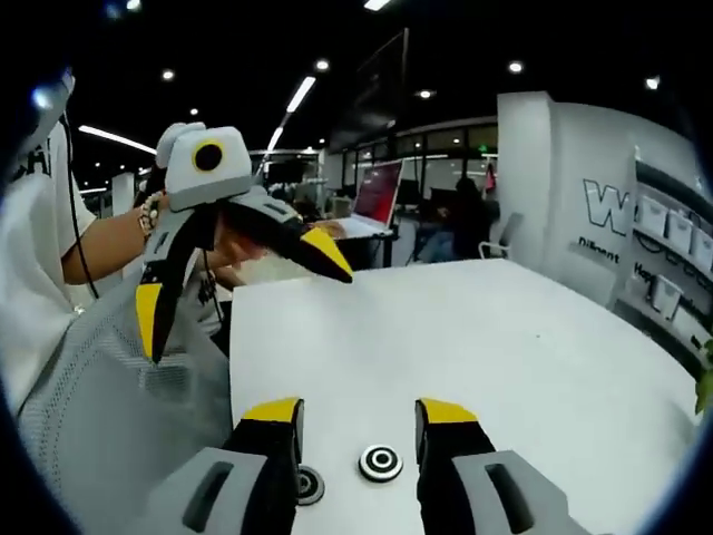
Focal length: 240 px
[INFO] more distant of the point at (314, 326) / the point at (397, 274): The point at (397, 274)
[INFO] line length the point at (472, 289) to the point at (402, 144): 160 in
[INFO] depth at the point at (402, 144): 149 in
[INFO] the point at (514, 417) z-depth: 9 in
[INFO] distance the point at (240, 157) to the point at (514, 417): 17 in
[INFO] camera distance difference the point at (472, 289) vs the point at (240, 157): 20 in
